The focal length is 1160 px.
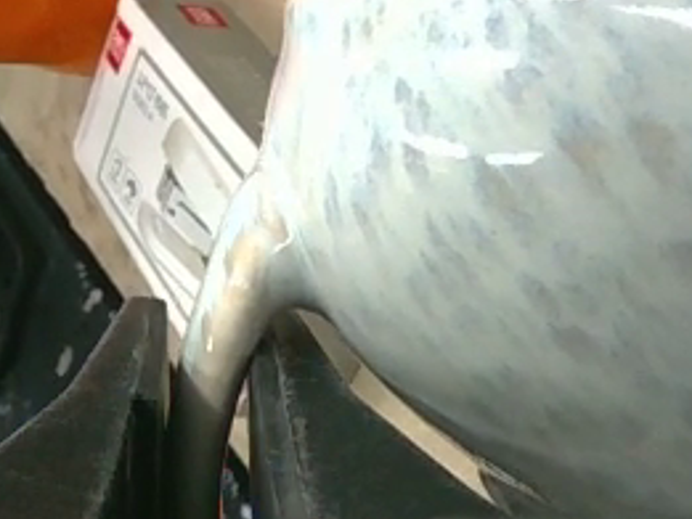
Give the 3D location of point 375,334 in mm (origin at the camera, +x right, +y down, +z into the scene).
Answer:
(2, 7, 110)

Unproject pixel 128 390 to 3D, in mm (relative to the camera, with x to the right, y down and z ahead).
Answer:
(-20, 12, 107)

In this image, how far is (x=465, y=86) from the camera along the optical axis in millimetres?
94

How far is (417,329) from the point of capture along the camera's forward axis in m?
0.105

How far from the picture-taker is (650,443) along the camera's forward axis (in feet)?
0.326

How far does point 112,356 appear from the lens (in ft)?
0.384

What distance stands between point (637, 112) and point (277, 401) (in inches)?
1.60

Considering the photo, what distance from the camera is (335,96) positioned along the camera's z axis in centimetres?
10.4

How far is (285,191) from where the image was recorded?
0.110 meters

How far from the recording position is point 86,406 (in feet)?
0.336

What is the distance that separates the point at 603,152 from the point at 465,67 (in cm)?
1.3

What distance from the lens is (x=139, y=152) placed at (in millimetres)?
290

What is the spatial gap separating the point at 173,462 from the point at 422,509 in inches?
1.49

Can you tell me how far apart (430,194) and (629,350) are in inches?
0.79

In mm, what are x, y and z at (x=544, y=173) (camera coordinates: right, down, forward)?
(15, -7, 92)

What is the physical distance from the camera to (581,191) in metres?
0.091
